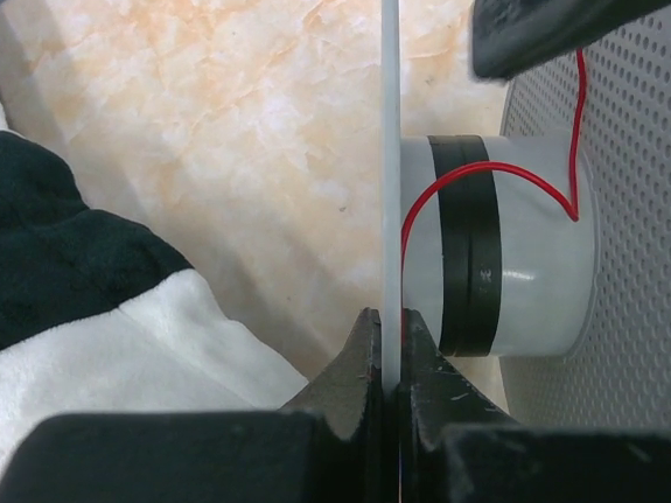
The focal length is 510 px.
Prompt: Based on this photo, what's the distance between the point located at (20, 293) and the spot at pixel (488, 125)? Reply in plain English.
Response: Best guess: 253 mm.

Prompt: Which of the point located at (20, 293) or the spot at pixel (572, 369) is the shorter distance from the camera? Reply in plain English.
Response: The spot at pixel (572, 369) sits closer.

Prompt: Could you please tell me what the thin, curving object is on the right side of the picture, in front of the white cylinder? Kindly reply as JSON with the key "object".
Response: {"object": "red cable"}

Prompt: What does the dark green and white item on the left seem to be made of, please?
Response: It seems to be made of soft fabric.

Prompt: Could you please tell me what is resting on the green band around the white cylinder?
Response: The band is black, not green.

